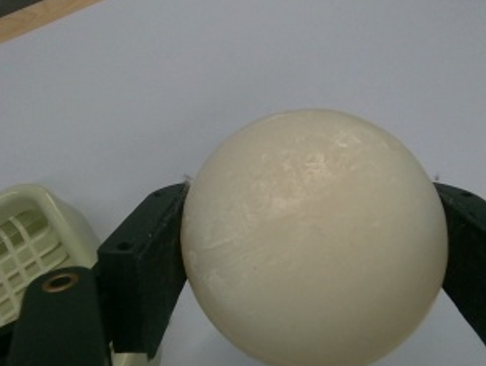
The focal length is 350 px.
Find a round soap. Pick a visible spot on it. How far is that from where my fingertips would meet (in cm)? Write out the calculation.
Where the fingertips would meet: pixel (300, 208), depth: about 11.4 cm
Round soap: pixel (314, 232), depth: about 7.3 cm
Forward = object depth - fingertip depth = 7.3 - 11.4 = -4.1 cm
Right of the fingertips: about 0.0 cm
Down from the fingertips: about 0.2 cm
Total distance = sqrt(forward^2 + right^2 + down^2) = sqrt((-4.1)^2 + 0.0^2 + 0.2^2) = 4.1 cm
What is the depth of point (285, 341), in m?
0.070
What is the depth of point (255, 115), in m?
0.245
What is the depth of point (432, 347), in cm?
17.4
